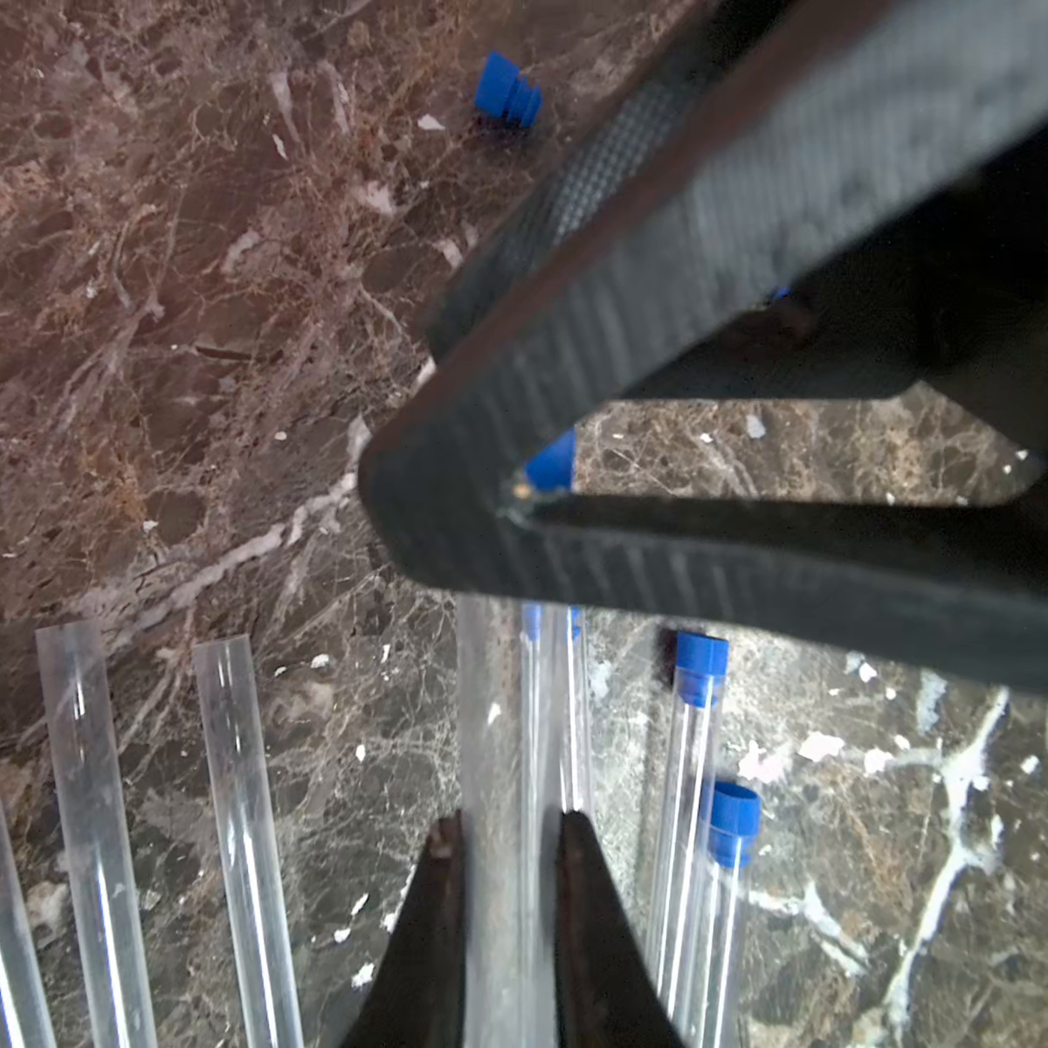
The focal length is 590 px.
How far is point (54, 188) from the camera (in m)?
0.181
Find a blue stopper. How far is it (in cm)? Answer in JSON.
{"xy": [508, 96], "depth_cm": 18.6}
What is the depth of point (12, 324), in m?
0.178
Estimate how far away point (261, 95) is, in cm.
19.0
